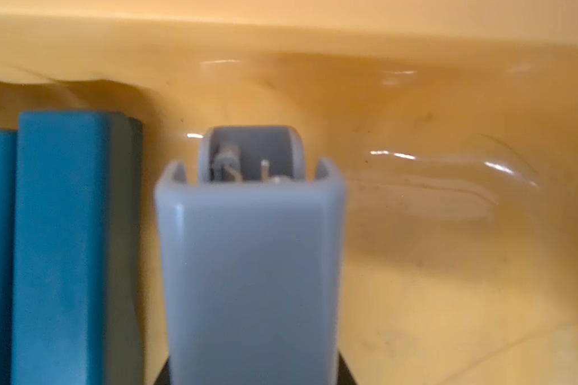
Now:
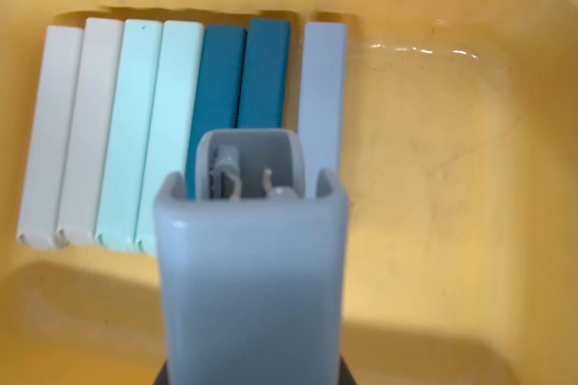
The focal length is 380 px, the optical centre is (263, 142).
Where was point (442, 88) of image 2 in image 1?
[446, 223]
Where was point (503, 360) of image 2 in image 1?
out of view
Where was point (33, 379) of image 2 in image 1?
out of view
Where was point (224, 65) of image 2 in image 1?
out of view
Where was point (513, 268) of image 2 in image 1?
out of view
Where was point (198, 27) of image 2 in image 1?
out of view
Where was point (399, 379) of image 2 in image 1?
out of view
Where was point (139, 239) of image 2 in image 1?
out of view
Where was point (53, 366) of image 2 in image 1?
out of view
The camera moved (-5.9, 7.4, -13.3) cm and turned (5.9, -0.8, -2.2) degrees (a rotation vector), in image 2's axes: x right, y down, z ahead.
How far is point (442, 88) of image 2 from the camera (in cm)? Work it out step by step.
In image 1: (446, 223)
Lens distortion: small
Corrected for the turn = (446, 223) rotated by (-5.9, 0.8, 2.2) degrees = (454, 273)
Parallax in y = 273 - 88 = 185 px
Pixels from centre = 273 - 142 = 131 px
Depth = (focal length * move down - pixels from centre * move ahead) / parallax = (380 * 7.4 - 131 * (-13.3)) / 185 = (2812 - (-1742.3)) / 185 = 4554.3 / 185 = 24.6 cm
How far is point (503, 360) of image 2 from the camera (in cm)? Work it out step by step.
In image 1: out of view, so can't triangulate
Depth ~ 22.9 cm
